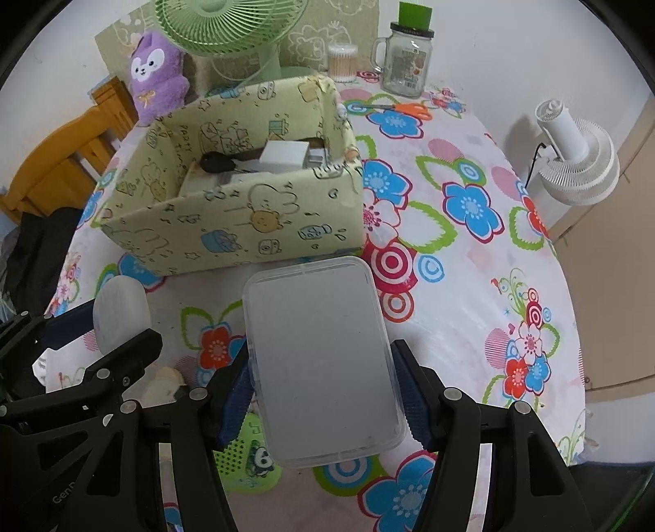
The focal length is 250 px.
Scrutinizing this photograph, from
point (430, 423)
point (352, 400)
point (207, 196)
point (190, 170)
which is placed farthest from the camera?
point (190, 170)

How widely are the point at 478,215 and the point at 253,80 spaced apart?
1.373 feet

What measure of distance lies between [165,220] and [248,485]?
20.3 cm

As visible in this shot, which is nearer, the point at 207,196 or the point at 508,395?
the point at 207,196

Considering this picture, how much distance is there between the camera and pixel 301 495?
14.3 cm

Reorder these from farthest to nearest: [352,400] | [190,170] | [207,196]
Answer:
1. [190,170]
2. [207,196]
3. [352,400]

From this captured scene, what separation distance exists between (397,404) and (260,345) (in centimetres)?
6.0

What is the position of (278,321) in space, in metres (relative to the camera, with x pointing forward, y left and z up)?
(0.100, 0.019, -0.017)

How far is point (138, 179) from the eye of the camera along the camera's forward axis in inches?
6.58

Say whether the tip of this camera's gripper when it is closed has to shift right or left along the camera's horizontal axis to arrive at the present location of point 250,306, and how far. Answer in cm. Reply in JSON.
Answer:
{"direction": "left", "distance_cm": 3.3}

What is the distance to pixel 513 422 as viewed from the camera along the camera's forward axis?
0.179 feet

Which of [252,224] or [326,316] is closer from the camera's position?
[326,316]

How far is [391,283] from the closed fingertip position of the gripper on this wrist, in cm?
10.3

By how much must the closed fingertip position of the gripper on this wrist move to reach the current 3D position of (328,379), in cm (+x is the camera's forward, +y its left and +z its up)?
(-3.8, 0.0, -0.2)

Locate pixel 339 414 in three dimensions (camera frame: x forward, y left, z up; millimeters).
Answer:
(87, -5, -51)

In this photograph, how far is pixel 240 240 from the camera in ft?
0.570

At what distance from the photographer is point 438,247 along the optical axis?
22.2cm

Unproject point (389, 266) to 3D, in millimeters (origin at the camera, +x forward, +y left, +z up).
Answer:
(216, -56, 12)

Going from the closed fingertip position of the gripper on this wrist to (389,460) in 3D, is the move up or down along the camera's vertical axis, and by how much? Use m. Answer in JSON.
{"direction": "down", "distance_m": 0.102}

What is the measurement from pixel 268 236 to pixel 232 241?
0.028 meters

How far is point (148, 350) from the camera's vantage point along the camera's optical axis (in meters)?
0.108

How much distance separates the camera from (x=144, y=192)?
0.177 meters

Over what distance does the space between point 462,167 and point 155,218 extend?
33.4cm

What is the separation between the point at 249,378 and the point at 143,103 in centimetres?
54.0

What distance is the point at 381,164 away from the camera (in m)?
0.266

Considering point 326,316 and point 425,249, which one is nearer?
point 326,316

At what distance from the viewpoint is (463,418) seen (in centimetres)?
6.0
